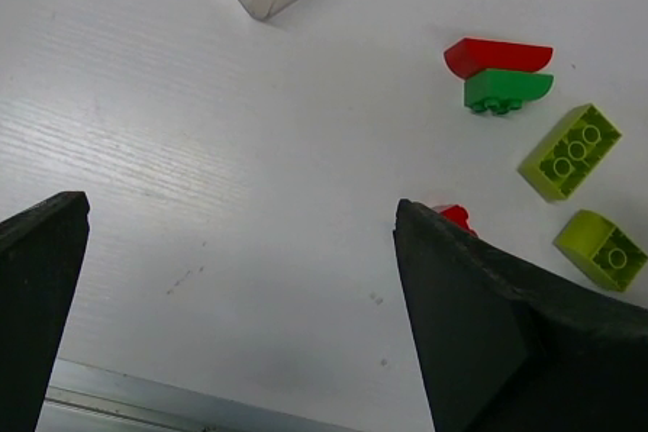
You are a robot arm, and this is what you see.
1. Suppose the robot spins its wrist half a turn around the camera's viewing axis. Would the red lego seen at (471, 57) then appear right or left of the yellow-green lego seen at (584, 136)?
Right.
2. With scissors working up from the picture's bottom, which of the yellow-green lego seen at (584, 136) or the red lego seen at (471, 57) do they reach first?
The yellow-green lego.
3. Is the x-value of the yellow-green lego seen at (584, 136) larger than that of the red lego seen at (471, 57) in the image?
Yes.
